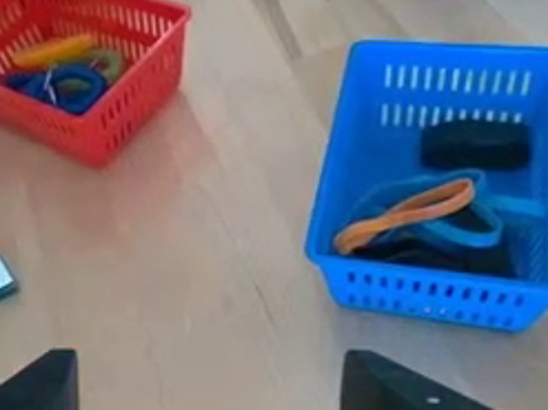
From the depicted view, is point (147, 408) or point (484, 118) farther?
point (484, 118)

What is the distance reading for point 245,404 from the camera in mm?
344

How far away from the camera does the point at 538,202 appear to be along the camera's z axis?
385 mm

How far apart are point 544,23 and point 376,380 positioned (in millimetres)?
459

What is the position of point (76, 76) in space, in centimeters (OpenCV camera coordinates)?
(-13.3, -8.6, 47.5)

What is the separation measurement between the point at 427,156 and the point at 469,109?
0.035 meters

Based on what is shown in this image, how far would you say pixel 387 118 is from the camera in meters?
0.444

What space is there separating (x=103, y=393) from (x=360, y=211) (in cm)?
16.4

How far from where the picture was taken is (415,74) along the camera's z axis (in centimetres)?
42.3

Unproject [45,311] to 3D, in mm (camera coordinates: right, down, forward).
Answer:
(-127, 59, 383)

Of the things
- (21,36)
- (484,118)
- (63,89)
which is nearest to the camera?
(484,118)

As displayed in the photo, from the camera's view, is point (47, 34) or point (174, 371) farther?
point (47, 34)

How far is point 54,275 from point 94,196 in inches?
2.41

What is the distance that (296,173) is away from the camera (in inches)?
17.23

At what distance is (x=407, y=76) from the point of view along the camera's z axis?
425mm

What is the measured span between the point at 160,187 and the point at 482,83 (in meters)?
0.189

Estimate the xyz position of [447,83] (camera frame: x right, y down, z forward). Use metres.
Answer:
(0.092, -0.066, 0.423)

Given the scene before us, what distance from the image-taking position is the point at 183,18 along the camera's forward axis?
1.462 feet

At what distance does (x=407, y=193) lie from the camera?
15.69 inches

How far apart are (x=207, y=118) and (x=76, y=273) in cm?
13.8

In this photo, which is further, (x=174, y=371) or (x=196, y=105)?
(x=196, y=105)

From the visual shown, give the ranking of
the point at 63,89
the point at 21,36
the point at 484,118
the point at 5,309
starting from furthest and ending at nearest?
the point at 21,36 > the point at 63,89 > the point at 484,118 > the point at 5,309

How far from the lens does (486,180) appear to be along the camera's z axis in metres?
0.421
